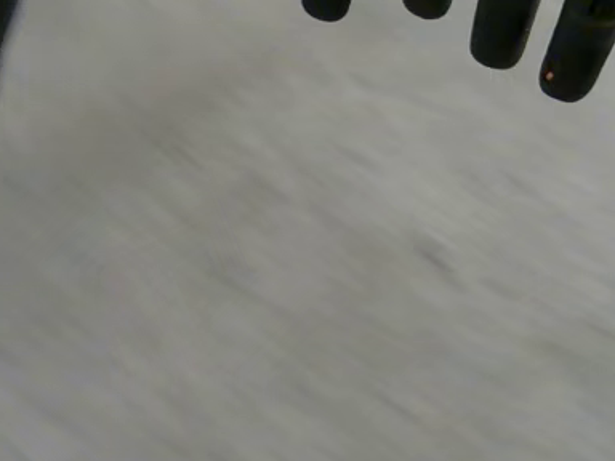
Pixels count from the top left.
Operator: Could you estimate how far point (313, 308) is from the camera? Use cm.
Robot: Around 60.5 centimetres.
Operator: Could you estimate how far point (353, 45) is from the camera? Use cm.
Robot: Around 69.2 centimetres.
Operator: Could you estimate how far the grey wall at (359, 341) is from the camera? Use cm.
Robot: Around 59.8 centimetres.
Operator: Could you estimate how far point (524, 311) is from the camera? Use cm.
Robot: Around 61.5 centimetres.
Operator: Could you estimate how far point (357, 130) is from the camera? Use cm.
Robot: Around 66.3 centimetres.
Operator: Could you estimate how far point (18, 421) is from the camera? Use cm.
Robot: Around 56.3 centimetres.
